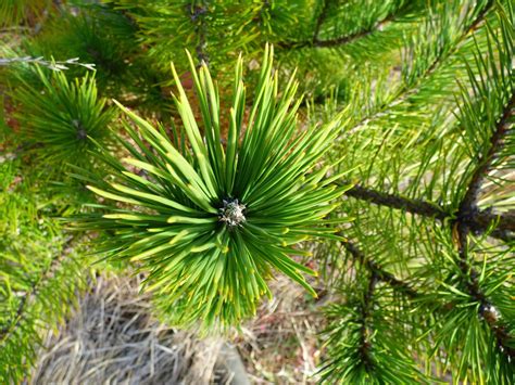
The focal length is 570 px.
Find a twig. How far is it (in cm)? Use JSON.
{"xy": [379, 270], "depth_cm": 36.8}
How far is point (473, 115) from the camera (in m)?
0.302
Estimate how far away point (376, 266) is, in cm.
37.1
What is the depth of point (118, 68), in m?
0.469
